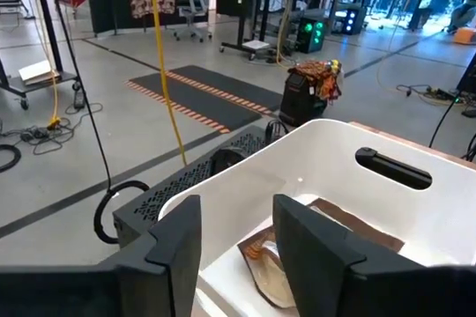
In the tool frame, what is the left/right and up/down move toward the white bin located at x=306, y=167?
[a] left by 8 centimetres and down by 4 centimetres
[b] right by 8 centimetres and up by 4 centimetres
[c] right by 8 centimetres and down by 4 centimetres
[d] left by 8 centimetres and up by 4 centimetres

[c] right by 8 centimetres and down by 4 centimetres

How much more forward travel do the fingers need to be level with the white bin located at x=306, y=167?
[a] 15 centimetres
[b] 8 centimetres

[a] 15 centimetres

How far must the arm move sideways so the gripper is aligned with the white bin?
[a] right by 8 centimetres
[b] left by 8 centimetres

[a] right by 8 centimetres

